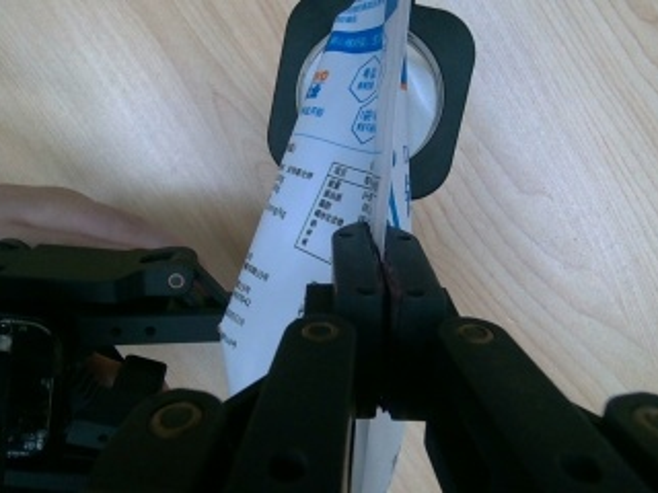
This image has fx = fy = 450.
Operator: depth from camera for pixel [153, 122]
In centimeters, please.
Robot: 25.5 cm
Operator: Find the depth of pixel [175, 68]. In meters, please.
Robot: 0.250 m
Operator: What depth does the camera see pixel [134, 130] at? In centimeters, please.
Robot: 25.6 cm
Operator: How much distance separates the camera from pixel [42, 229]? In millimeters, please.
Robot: 176 mm
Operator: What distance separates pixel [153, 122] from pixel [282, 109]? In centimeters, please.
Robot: 11.9 cm
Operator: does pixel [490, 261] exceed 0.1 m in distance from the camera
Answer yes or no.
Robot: yes
